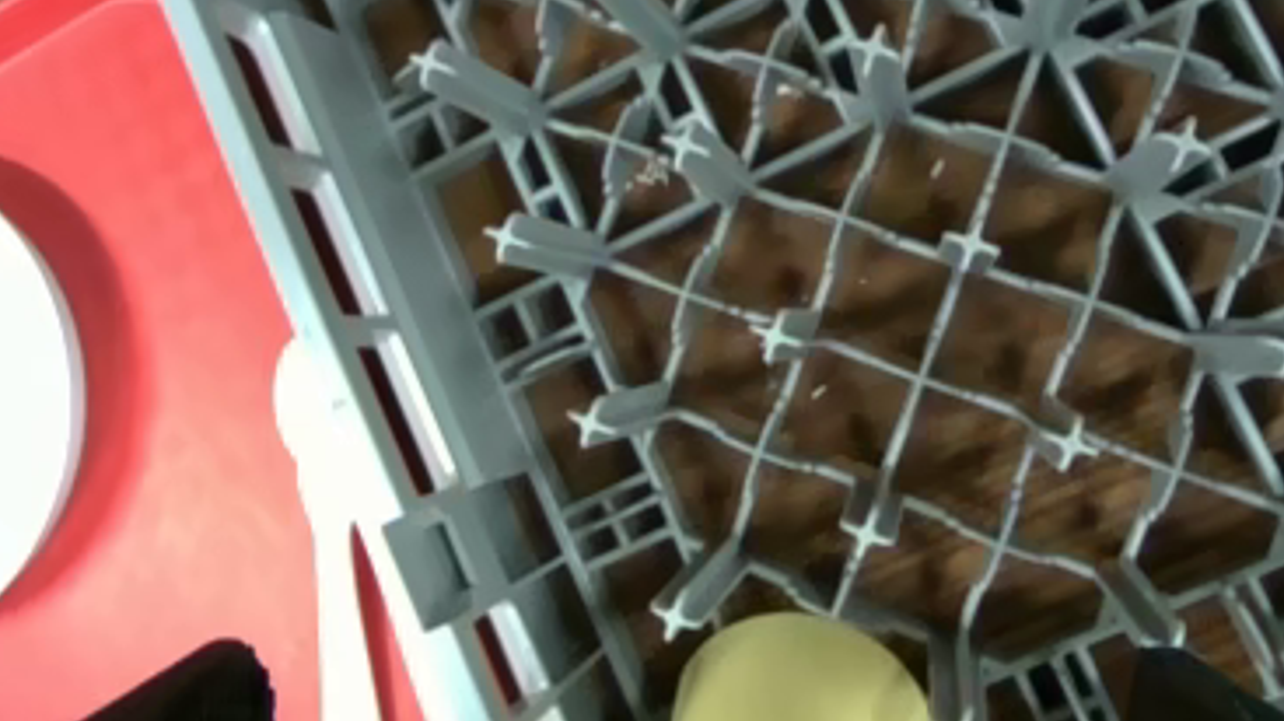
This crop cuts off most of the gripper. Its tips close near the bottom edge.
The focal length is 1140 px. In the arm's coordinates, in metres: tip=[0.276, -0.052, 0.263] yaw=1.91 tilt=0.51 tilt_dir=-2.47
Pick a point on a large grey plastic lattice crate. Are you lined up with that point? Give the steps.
Large grey plastic lattice crate: at (1009, 110)
Where the gripper would land: (850, 441)
Error right in the picture: about 0.051 m
Error up in the picture: about 0.104 m
Picture right, in the arm's axes = (cos(yaw), sin(yaw)) = (cos(1.91), sin(1.91)) = (-0.333, 0.943)
Picture up, in the arm's axes = (-sin(yaw), cos(yaw)) = (-0.943, -0.333)
Move = error right * picture right + error up * picture up = 0.051 * (-0.333, 0.943) + 0.104 * (-0.943, -0.333) = (-0.115, 0.013) m
Goal = tip + move = (0.276, -0.052) + (-0.115, 0.013) = (0.161, -0.039) m
Distance to move = sqrt((-0.115)^2 + 0.013^2) = 0.116 m
Lined up (within 0.02 m)? 0.116 >= 0.02, so no
